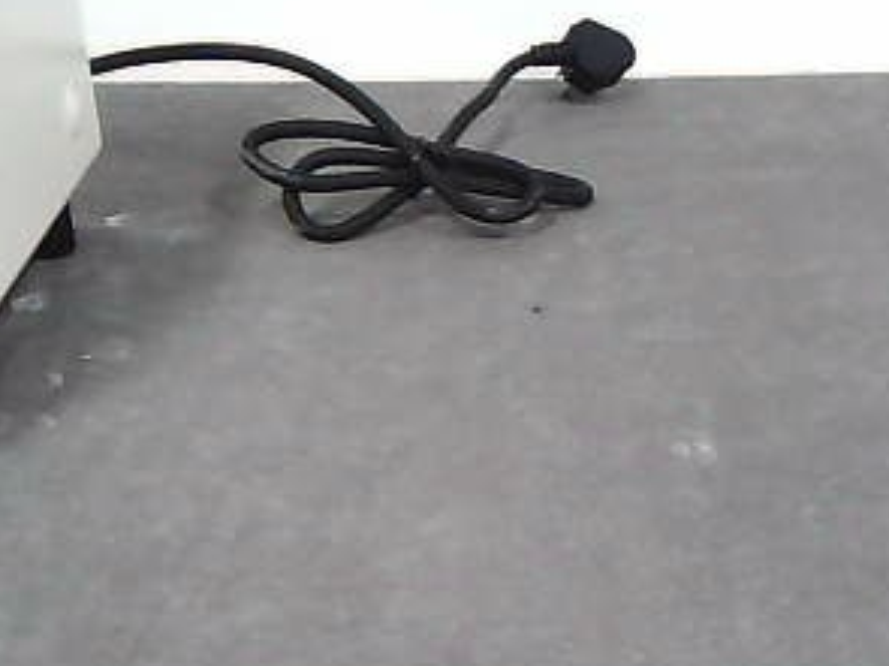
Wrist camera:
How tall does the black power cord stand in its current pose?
2.8 centimetres
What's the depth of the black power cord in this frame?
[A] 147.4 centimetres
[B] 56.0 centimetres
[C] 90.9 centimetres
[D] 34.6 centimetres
B
